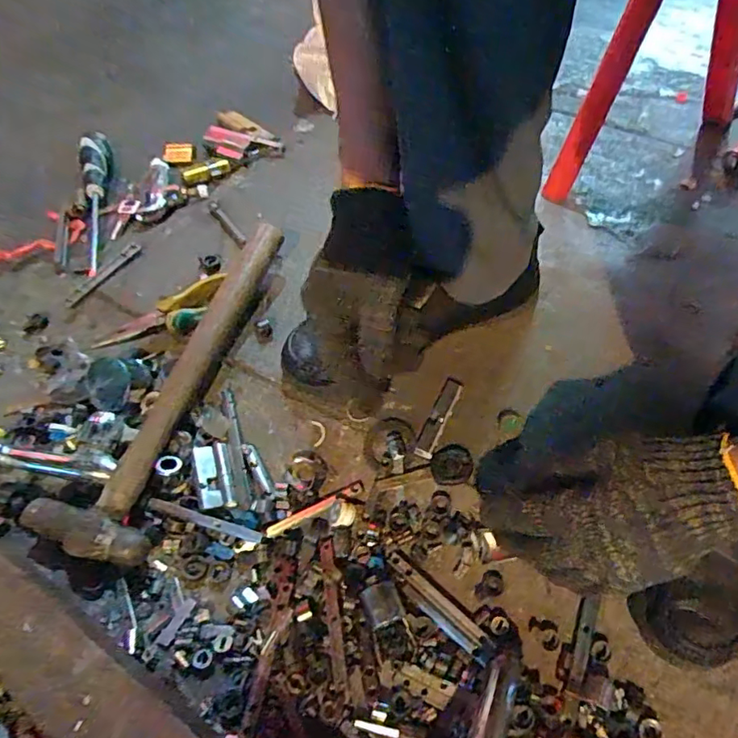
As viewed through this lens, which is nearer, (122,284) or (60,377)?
(60,377)

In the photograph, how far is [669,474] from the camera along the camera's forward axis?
288mm

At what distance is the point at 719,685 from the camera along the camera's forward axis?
0.330m

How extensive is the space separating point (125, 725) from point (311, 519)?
0.572ft

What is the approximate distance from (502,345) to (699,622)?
0.920 feet

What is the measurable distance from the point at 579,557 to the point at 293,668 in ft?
0.708

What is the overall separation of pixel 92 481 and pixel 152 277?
217 mm

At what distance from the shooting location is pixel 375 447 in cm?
45.8

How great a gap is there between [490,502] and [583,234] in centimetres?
34.7

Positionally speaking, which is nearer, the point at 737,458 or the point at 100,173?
the point at 737,458

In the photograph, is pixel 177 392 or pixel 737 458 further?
pixel 177 392

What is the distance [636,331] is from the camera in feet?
1.673

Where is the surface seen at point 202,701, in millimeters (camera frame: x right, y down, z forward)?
(-113, 230, 375)

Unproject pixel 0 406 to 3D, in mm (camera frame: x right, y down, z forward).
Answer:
(-325, 38, 536)

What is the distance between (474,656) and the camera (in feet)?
1.207

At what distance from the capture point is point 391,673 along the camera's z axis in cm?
37.1

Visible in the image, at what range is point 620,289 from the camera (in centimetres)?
54.9

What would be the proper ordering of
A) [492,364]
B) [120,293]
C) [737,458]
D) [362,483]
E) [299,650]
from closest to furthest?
[737,458]
[299,650]
[362,483]
[492,364]
[120,293]

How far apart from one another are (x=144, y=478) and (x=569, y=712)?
1.186 feet

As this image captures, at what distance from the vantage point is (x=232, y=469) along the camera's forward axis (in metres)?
0.466

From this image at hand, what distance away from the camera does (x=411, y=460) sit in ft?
1.434

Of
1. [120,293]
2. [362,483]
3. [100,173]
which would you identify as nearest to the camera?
[362,483]

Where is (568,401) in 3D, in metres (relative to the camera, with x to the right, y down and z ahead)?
(0.176, 0.030, 0.464)
